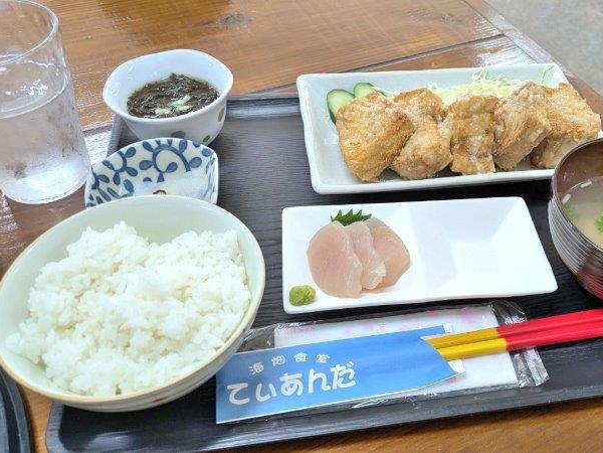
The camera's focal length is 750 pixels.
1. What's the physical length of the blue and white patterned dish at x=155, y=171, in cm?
8.7 cm
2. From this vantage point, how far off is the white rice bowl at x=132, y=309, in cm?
38.6 cm
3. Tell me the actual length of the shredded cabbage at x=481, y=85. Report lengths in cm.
14.6 cm
